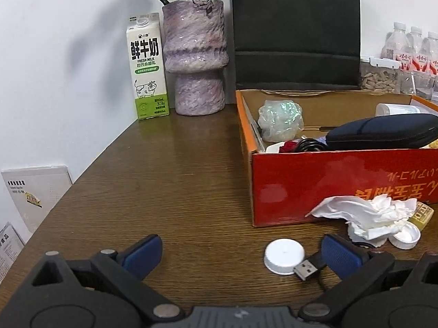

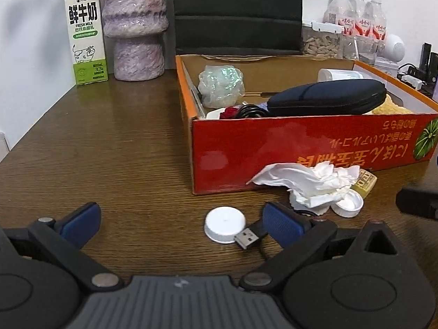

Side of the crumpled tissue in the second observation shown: right.
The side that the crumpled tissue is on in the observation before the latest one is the right.
